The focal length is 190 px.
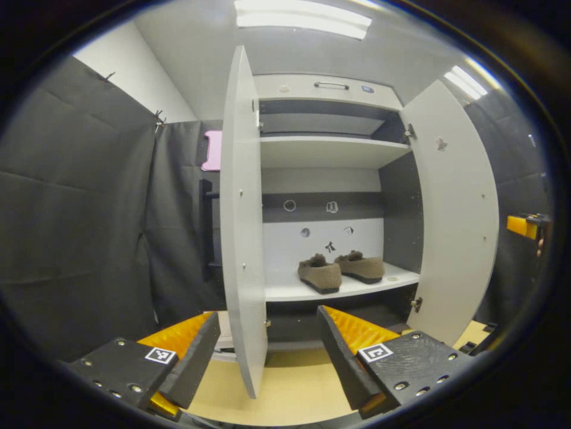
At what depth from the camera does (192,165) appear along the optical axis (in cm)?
108.3

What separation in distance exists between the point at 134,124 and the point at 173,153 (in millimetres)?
382

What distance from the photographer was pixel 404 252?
0.618m

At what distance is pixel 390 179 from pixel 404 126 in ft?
0.875

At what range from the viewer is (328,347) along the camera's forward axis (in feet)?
0.343

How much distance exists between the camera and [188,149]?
108.3 centimetres

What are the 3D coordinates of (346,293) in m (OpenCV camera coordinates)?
(0.178, 0.249, 0.475)

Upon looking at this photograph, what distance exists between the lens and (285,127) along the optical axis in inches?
28.78

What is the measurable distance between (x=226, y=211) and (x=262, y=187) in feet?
1.952

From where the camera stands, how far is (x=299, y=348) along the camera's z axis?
435 millimetres

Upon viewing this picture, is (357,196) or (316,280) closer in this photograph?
(316,280)

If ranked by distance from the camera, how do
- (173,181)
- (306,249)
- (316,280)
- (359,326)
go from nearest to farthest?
1. (359,326)
2. (316,280)
3. (306,249)
4. (173,181)

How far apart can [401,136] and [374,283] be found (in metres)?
0.593

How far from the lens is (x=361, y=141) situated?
51.3cm

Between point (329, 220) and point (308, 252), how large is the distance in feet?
0.565

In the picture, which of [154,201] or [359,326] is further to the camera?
[154,201]

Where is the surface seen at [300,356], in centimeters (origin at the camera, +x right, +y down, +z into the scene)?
(7.4, 56.0, 48.6)

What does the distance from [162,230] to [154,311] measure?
27.16 inches

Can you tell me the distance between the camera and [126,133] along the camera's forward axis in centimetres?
72.2

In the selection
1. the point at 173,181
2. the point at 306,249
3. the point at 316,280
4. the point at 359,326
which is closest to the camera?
the point at 359,326

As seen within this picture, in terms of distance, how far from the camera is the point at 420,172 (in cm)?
50.2

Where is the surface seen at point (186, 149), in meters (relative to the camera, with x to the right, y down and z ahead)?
(-0.651, -0.499, 1.079)
